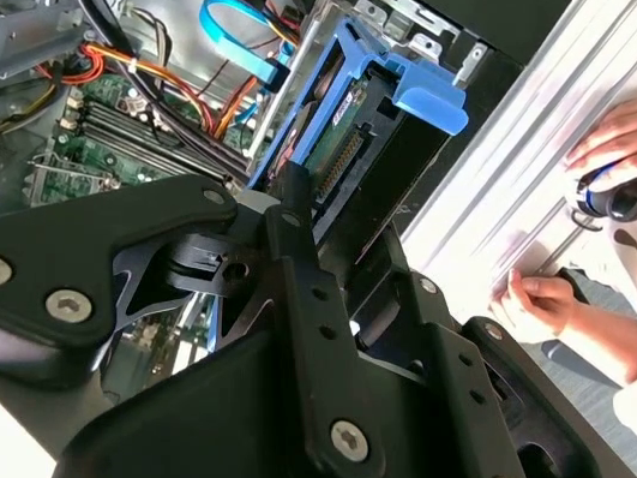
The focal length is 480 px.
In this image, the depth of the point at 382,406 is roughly 0.08m.
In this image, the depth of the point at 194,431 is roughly 0.06m.
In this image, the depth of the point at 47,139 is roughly 0.42m.
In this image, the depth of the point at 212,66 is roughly 0.40m.
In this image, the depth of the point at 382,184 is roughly 0.13m.
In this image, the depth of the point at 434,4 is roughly 0.23m.
